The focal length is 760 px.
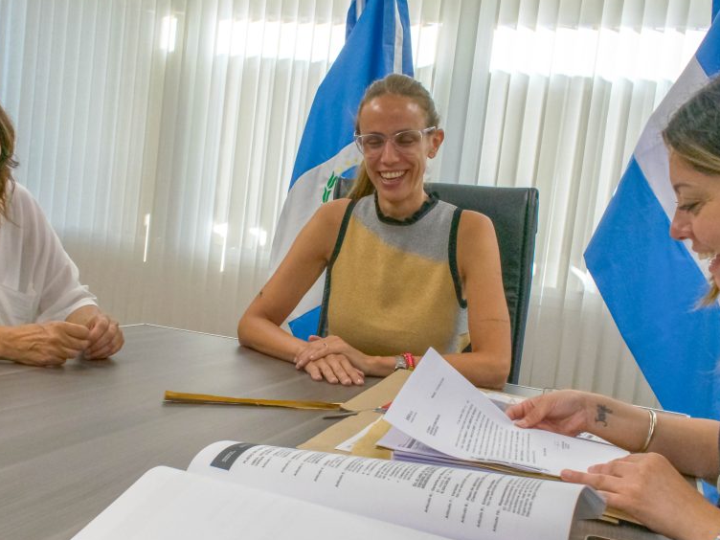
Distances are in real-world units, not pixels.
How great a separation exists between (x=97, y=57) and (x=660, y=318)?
308 cm

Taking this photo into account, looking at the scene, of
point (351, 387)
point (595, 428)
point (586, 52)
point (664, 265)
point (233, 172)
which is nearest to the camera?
point (595, 428)

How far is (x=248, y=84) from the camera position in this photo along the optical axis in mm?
3691

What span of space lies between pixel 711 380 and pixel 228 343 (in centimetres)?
150

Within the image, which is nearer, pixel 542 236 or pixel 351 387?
pixel 351 387

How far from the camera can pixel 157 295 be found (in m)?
3.94

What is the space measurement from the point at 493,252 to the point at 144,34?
277cm

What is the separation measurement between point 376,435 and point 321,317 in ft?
3.53

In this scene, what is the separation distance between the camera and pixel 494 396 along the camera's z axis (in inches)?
50.4

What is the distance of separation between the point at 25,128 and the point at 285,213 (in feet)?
6.99

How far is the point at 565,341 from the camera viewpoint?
3199 millimetres

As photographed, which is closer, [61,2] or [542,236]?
[542,236]

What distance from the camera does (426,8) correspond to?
11.1 ft

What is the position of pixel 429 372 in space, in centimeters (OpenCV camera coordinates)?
(9, 14, 104)

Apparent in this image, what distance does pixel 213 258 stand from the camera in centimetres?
380

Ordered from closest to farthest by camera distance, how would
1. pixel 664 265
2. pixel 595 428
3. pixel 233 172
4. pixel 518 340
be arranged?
1. pixel 595 428
2. pixel 518 340
3. pixel 664 265
4. pixel 233 172

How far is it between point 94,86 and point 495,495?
385cm

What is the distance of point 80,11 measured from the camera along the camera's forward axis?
13.1 feet

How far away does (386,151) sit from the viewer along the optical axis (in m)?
1.86

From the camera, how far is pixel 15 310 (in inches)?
66.0

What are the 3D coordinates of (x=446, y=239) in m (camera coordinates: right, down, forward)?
(0.21, -0.07, 1.86)

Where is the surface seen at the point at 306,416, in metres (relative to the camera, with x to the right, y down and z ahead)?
(-0.07, 0.21, 1.07)

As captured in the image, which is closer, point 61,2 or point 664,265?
point 664,265
